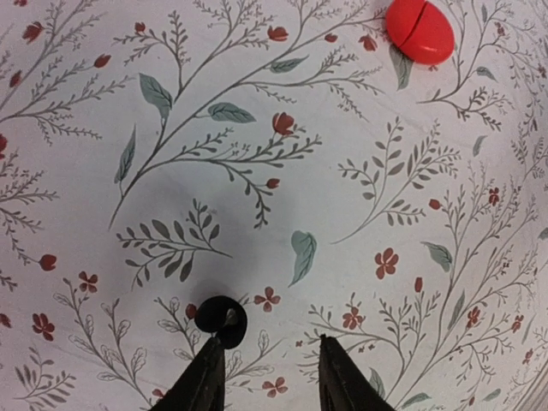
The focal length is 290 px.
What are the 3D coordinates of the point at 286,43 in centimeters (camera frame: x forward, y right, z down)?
(14.3, 0.8, -8.6)

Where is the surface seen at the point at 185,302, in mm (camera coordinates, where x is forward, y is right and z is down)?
(133, -42, 50)

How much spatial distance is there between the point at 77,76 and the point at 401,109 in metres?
0.184

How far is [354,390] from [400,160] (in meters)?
0.128

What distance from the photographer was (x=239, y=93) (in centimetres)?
13.9

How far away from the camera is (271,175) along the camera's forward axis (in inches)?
5.55

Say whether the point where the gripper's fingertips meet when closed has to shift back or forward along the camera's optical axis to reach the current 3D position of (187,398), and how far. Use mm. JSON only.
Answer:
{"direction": "back", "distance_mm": 36}

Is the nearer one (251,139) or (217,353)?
(217,353)

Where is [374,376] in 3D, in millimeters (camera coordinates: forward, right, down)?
(151, 64, 108)

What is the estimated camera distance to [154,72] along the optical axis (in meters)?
0.131

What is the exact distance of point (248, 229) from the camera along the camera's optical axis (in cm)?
13.9

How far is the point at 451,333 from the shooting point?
161mm

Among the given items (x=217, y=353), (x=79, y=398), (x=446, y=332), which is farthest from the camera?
(x=446, y=332)

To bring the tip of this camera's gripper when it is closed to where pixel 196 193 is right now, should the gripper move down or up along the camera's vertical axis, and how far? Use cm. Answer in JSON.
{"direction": "up", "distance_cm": 5.6}

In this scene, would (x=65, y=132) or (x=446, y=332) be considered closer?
(x=65, y=132)

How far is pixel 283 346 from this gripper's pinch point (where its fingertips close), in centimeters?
5.4

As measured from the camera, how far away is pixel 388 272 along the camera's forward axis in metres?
0.152

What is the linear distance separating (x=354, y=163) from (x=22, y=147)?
182 millimetres

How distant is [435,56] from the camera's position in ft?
0.472

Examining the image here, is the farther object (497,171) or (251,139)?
(497,171)

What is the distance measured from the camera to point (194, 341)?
133 mm

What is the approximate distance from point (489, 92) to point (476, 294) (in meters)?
0.151

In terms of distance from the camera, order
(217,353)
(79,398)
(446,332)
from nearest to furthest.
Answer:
(217,353) → (79,398) → (446,332)

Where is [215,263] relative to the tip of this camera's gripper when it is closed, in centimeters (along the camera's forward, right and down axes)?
(4.2, -2.7, -2.2)

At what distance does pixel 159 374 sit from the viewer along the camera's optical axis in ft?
0.425

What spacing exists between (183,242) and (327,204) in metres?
0.073

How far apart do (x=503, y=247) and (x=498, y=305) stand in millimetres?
47
